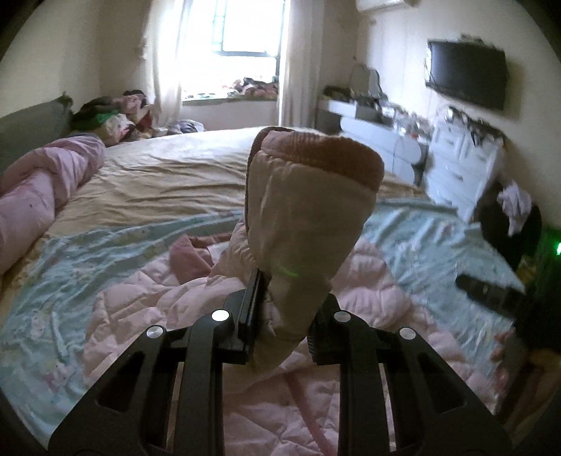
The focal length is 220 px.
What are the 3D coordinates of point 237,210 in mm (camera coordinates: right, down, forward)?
(-118, -35, 585)

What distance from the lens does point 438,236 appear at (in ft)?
1.70

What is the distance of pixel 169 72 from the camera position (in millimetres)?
1743

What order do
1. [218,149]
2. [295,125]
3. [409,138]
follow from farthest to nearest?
[295,125]
[409,138]
[218,149]

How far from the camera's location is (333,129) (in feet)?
8.80

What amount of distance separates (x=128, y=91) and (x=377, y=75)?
2.94m

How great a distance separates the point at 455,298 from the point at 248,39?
3.74m

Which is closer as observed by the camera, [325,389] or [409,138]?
[325,389]

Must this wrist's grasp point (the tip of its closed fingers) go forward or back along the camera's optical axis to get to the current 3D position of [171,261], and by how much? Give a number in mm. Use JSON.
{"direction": "forward", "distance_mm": 233}

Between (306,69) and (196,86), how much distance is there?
1.51 metres

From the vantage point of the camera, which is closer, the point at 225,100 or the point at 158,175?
the point at 158,175

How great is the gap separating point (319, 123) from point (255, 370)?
10.135 feet

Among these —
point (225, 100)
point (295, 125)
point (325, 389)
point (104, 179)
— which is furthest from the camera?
point (295, 125)

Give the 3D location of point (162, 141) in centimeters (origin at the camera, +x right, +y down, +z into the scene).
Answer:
(-82.3, -57.1, 126.8)

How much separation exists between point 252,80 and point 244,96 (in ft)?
0.94

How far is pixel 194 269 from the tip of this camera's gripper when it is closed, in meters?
0.27

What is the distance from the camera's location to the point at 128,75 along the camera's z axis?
1644 millimetres

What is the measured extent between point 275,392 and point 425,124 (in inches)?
78.43

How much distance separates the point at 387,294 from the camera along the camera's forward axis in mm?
313

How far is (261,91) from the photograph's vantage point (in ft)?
7.87

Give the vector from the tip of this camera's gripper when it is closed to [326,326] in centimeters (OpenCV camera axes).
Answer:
(1.8, 0.5, -5.4)

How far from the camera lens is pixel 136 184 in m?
0.72

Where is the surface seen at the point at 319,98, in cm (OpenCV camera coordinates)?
(53.0, -170.4, 255.2)

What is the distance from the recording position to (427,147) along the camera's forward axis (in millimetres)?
1271

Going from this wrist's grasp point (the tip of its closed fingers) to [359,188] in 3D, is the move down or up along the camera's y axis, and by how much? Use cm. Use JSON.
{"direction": "up", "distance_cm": 4.6}

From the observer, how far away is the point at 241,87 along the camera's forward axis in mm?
2416

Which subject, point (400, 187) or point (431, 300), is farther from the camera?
point (400, 187)
